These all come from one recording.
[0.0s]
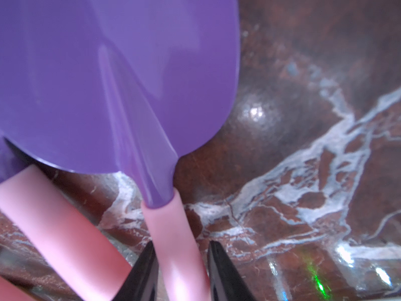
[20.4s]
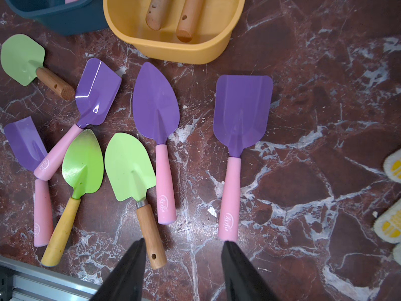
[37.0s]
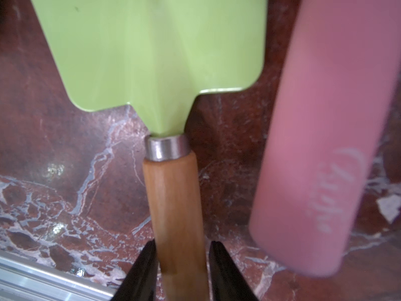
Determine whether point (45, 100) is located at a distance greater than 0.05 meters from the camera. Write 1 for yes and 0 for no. 1
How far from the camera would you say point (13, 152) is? 0.084 meters
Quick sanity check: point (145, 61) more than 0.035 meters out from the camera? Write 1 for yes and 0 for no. 1
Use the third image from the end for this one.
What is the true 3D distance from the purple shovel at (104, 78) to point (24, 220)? 0.064 meters
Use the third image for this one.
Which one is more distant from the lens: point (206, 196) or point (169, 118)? point (206, 196)
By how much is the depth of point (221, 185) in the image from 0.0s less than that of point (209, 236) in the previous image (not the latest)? 0.171 meters
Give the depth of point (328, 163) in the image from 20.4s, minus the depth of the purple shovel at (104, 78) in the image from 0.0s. 0.188 meters
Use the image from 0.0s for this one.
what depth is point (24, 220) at 0.061 meters
